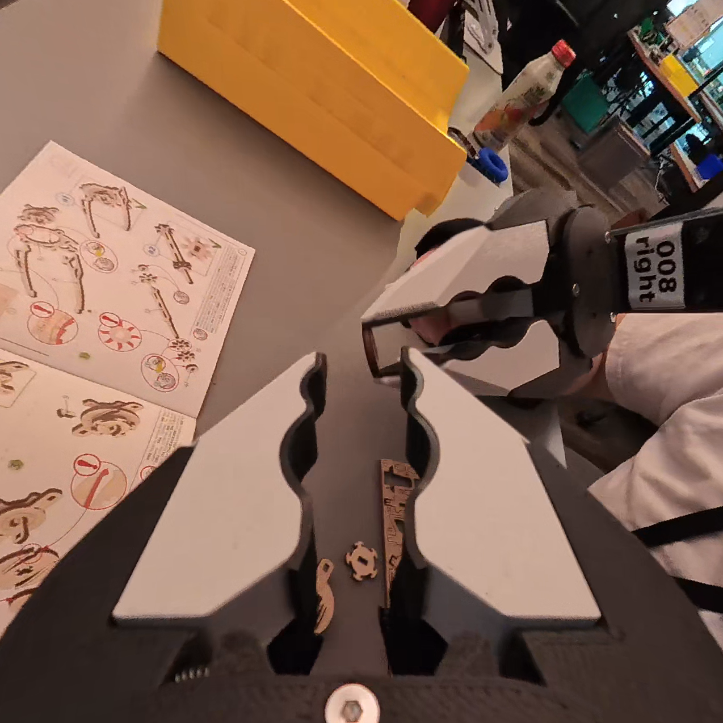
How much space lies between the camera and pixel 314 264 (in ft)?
1.30

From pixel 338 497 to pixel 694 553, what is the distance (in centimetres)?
25.6

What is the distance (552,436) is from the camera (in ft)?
1.54

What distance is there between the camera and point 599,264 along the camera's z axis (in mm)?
230

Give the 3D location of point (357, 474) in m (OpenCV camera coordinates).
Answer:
(-0.003, 0.080, 0.309)

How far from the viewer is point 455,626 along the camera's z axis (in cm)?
6.6

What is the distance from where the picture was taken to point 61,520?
0.637 ft

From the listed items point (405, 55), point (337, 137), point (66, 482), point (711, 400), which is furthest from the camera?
point (405, 55)

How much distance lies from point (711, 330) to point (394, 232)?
0.988ft

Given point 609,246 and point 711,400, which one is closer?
point 609,246

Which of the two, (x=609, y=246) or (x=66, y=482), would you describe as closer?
(x=66, y=482)

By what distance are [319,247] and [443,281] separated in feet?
0.86

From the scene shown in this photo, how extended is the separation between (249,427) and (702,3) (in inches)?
230.10

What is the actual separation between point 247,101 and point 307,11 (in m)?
0.19

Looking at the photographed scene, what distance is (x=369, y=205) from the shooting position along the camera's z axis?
0.49 meters

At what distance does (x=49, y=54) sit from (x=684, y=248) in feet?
1.41

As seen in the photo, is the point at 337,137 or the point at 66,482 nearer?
the point at 66,482

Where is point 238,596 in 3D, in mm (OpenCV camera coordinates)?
(-18, 34, 64)

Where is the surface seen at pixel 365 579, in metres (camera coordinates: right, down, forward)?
(0.002, 0.136, 0.272)

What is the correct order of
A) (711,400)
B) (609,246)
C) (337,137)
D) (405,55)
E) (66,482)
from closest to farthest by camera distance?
1. (66,482)
2. (609,246)
3. (711,400)
4. (337,137)
5. (405,55)

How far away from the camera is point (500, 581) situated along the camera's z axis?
6.5 cm

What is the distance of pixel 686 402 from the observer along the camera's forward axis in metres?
0.39

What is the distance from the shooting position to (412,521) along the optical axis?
0.08 m
